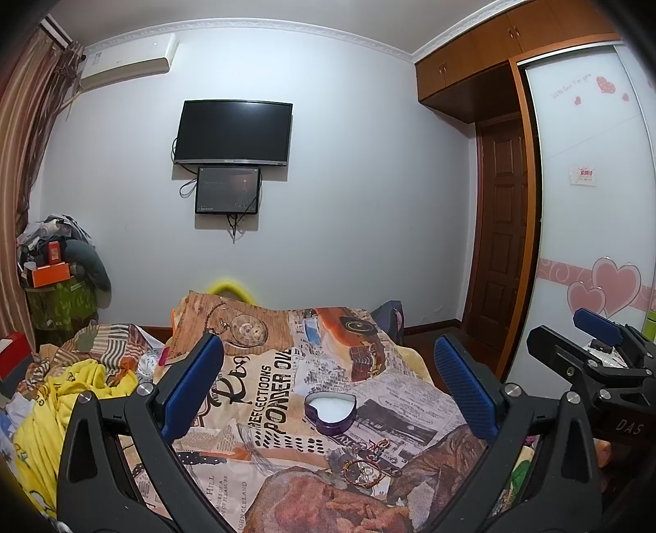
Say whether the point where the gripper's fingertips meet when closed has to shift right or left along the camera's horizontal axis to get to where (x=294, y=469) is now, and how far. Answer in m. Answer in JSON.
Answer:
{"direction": "left", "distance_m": 0.047}

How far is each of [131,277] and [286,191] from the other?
1219 millimetres

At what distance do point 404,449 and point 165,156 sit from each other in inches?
71.21

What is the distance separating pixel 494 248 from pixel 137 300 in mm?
2809

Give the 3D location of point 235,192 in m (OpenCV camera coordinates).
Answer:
(-0.560, -0.427, 1.398)

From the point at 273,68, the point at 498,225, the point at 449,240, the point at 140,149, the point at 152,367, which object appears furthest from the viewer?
the point at 449,240

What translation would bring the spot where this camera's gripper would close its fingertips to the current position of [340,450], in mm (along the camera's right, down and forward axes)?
(19, 272, 200)

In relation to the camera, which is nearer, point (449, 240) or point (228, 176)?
point (228, 176)

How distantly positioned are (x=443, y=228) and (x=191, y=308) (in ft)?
6.545

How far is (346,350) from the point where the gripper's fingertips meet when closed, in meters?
0.703

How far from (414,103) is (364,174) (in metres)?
0.869

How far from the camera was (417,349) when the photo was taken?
1.859 metres

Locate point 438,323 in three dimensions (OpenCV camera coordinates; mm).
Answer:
(1059, 574, 2215)

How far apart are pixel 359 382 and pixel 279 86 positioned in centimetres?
178.8

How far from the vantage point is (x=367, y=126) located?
165.3 cm

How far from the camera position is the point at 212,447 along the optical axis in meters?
0.260

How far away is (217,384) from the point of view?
0.449m

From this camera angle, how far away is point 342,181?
1.670m

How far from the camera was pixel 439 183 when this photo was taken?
193.4cm

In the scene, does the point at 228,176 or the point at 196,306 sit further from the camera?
the point at 228,176

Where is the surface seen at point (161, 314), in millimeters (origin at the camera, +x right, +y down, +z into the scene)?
(-1140, 342, 1417)

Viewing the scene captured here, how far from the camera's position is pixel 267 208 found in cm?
154.6

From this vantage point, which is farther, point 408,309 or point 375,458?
point 408,309

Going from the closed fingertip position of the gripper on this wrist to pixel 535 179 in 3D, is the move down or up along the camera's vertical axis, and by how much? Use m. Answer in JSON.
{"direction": "up", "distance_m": 0.459}

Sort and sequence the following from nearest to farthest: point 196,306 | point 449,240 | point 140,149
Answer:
1. point 196,306
2. point 140,149
3. point 449,240

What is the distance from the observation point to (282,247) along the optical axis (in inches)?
63.90

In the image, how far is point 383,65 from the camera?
159.4cm
